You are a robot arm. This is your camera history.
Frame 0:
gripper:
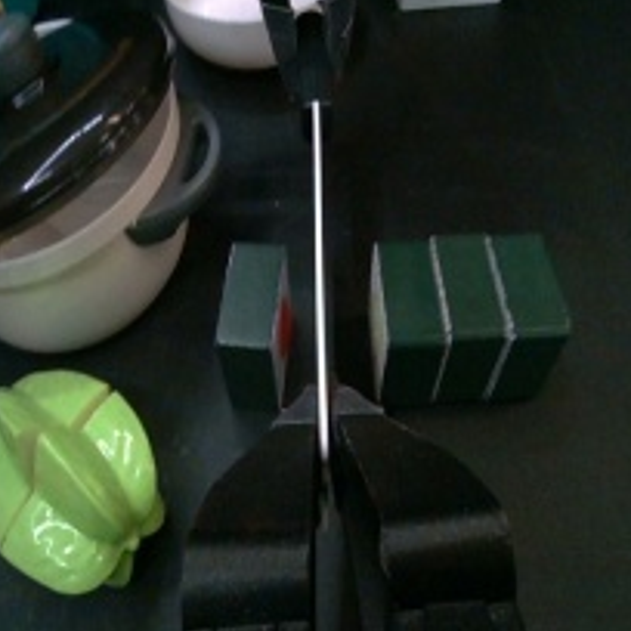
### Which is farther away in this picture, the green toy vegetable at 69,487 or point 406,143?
Point 406,143

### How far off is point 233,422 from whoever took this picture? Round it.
About 21 centimetres

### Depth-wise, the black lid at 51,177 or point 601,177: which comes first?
The black lid at 51,177

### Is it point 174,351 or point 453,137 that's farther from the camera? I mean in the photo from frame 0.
Point 453,137

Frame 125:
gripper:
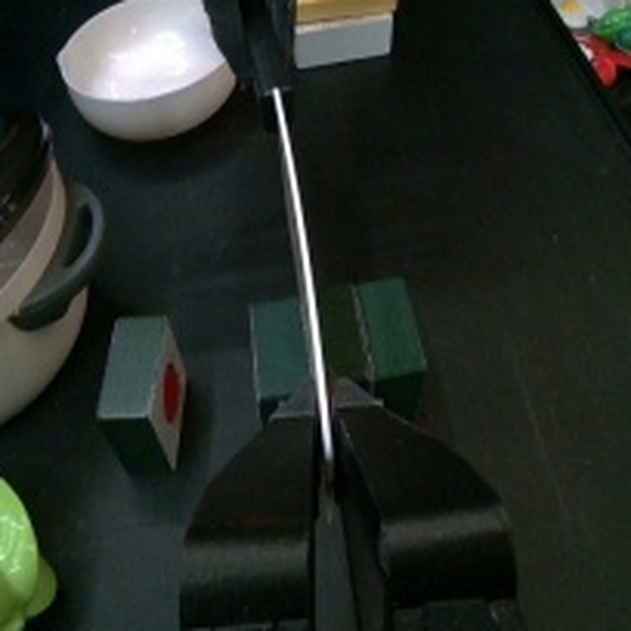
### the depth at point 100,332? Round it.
About 25 centimetres

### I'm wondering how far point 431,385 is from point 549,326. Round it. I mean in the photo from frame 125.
About 7 centimetres

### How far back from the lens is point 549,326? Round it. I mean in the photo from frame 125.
About 24 centimetres

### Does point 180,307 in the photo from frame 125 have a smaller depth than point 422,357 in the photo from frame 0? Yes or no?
No

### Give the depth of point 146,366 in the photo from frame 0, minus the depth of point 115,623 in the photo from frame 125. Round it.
4 centimetres

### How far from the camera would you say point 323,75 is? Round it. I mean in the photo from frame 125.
About 36 centimetres

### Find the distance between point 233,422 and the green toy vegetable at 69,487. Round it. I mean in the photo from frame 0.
About 7 centimetres

